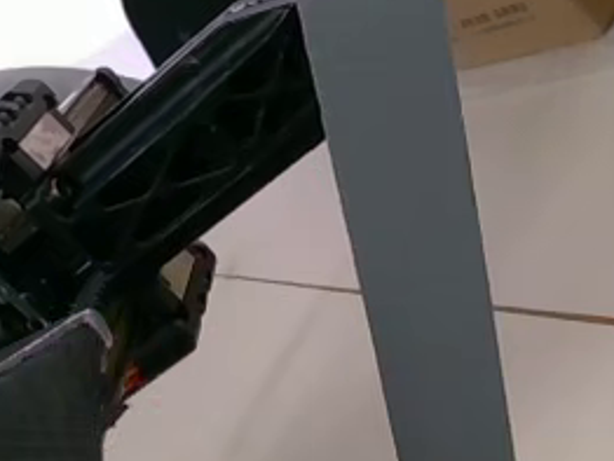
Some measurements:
Q: Estimate depth: the lid at (406, 202). Measure in cm. Tell me briefly.
A: About 10.2 cm from the camera.
Q: How far is pixel (401, 349) from me, looking through this camera, in cm? Answer in a sentence.
A: It's about 11.2 cm away.
Q: I wonder if pixel (575, 354) is further away from the camera than pixel (558, 52). Answer yes or no.
A: No.
Q: How do pixel (167, 186) and pixel (350, 10) compare, which is closer to the camera? Tell me briefly.
A: Pixel (350, 10), I think.
Q: How distant is the lid at (406, 202) from pixel (167, 186), in cm? Answer in a sentence.
A: My estimate is 7.4 cm.
Q: camera to pixel (401, 38) distance pls
Measure in cm. Answer in a sentence.
A: I'd estimate 9.4 cm.
